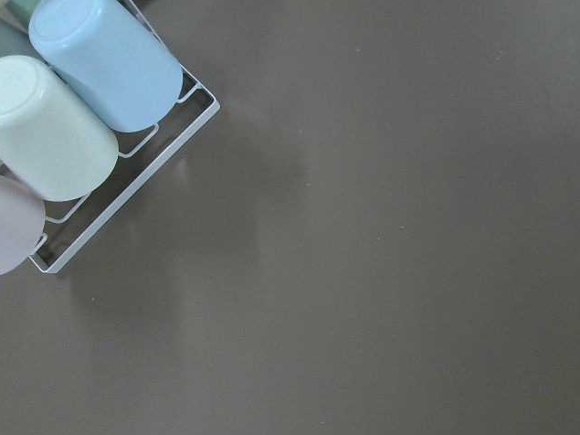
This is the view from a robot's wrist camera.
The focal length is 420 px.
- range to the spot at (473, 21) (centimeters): 39.3
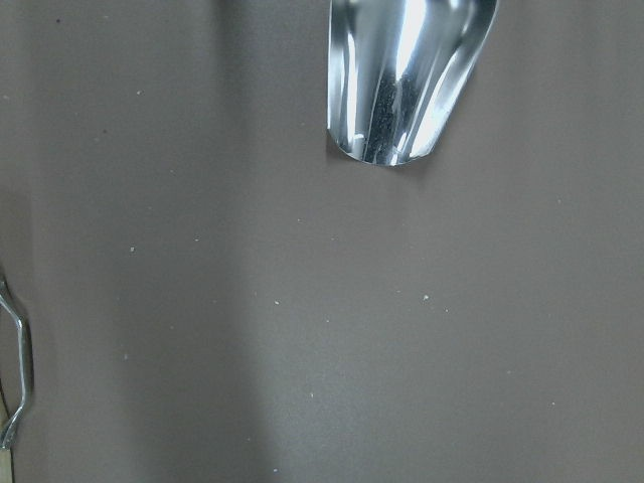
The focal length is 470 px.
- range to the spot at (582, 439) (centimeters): 33.4
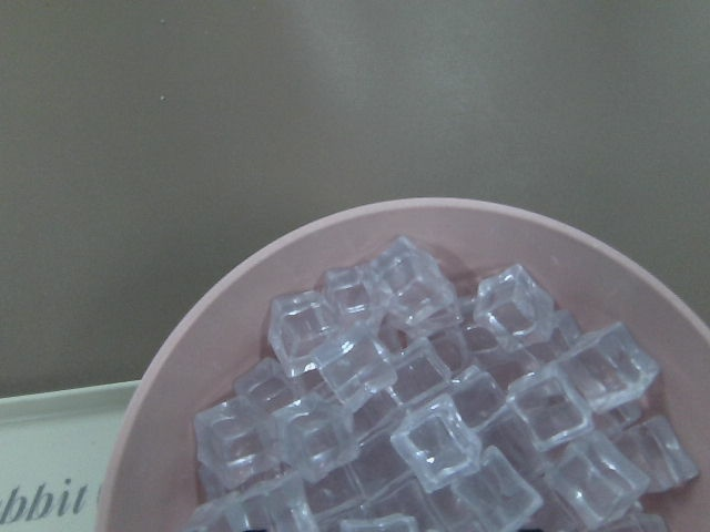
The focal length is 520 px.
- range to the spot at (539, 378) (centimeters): 19.4
